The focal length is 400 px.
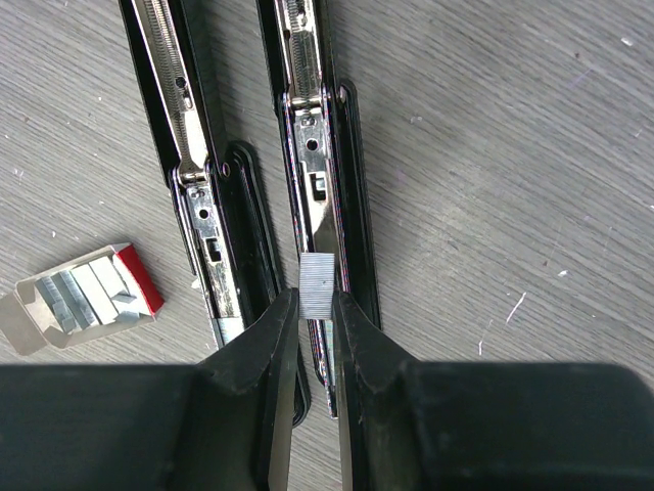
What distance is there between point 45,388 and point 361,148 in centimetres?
14.8

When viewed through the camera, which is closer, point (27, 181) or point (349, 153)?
point (349, 153)

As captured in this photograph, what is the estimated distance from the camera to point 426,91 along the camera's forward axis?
6.20 inches

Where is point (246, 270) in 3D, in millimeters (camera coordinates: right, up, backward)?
(-32, -9, -174)

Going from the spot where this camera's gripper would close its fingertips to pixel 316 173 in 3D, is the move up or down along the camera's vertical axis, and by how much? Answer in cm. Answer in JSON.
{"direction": "up", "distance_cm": 4.6}

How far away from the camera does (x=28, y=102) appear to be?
0.184 m

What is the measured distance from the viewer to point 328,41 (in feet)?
0.453

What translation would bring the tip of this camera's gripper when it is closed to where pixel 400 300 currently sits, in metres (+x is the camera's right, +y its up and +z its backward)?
(0.040, -0.006, -0.043)

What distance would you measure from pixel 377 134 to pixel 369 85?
19 millimetres

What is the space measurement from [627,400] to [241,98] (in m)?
0.167

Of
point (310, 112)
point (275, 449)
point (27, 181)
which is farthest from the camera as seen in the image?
point (27, 181)

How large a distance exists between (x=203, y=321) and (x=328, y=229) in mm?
100

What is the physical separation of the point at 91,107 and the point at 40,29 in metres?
0.036

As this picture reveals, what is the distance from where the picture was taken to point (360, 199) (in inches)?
6.49

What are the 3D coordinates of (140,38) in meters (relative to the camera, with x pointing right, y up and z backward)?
(-0.064, 0.075, -0.141)

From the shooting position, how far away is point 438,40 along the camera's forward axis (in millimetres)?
151

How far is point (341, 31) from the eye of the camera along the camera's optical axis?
0.506ft

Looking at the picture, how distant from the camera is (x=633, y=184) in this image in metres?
0.158

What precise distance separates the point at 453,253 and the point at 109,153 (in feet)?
0.543

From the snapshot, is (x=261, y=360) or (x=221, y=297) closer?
(x=261, y=360)

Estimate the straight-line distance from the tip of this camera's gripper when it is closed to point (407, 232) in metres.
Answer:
0.057

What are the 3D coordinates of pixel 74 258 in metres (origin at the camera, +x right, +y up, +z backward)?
(-0.132, -0.004, -0.212)

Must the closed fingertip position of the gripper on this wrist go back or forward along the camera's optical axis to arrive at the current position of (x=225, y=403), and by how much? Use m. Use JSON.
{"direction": "back", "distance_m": 0.104}

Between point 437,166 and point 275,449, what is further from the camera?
point 437,166

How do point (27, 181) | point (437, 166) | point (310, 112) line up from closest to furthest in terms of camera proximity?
point (310, 112), point (437, 166), point (27, 181)

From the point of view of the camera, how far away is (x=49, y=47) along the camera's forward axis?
173 mm

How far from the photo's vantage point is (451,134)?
0.162 meters
